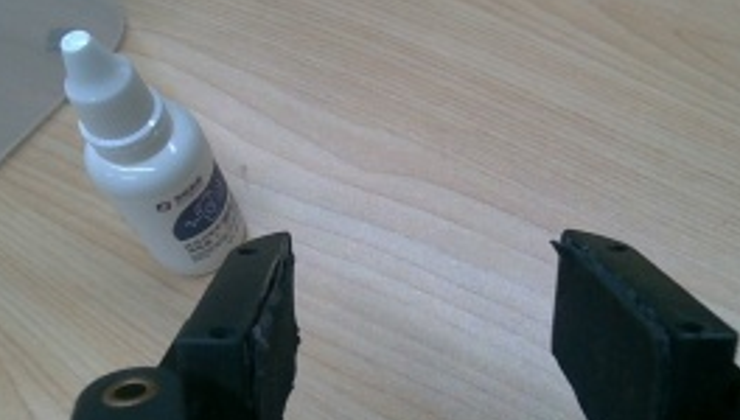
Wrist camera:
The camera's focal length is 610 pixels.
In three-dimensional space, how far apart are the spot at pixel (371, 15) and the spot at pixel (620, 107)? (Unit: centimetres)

Roughly 10 cm in a straight line.

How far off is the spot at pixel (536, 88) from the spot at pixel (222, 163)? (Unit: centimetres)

Looks like 12 cm.

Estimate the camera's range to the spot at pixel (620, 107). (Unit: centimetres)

The camera is 22 cm from the spot at pixel (620, 107).

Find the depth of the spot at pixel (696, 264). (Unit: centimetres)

I'd say 18 cm.

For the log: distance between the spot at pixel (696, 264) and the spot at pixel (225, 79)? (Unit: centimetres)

Best guess: 18 cm.

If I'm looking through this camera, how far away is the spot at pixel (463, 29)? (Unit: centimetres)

It's about 24 cm away.

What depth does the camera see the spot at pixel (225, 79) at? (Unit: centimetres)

Approximately 24 cm.

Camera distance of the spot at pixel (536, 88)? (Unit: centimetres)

22 cm from the camera.

